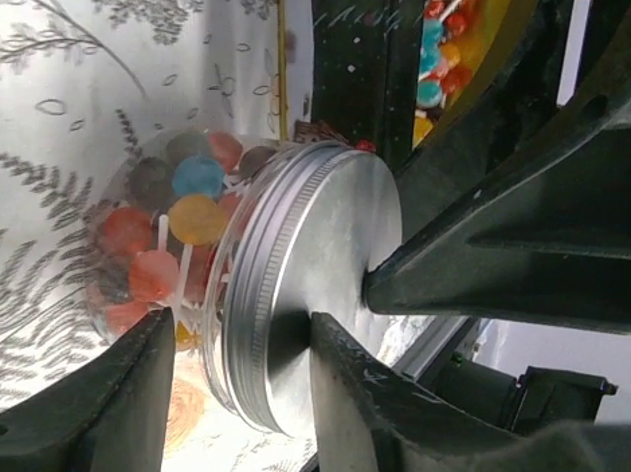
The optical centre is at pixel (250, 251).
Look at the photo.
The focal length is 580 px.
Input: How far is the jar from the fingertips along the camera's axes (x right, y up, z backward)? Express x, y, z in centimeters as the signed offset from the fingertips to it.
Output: [0.2, 2.5, 1.5]
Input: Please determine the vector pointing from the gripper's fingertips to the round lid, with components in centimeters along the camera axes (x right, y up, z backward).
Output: [2.0, 2.4, 0.9]
